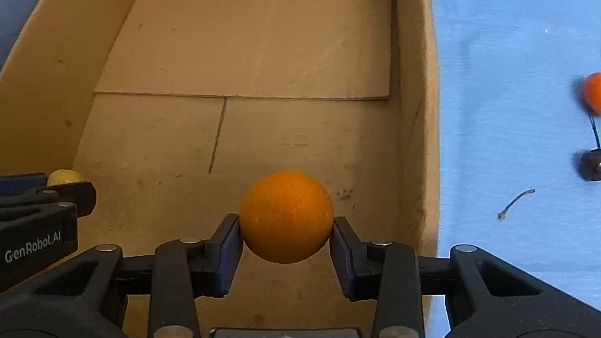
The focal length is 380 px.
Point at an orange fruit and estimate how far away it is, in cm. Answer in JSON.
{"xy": [286, 213], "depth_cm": 12.7}
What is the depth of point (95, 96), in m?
0.329
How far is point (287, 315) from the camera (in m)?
0.220
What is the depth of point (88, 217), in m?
0.276
